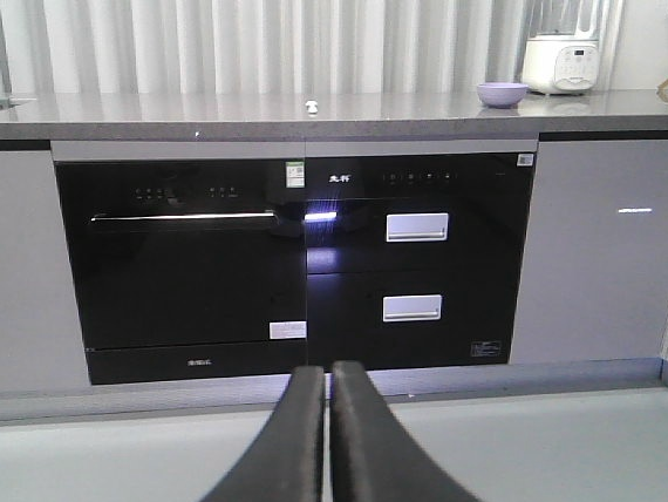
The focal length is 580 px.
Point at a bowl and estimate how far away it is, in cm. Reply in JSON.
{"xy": [496, 94], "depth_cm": 156.0}
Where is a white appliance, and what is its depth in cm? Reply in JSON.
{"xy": [561, 58], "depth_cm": 177.0}
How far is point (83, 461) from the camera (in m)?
1.456
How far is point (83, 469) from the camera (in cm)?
142.8
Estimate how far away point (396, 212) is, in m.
1.483
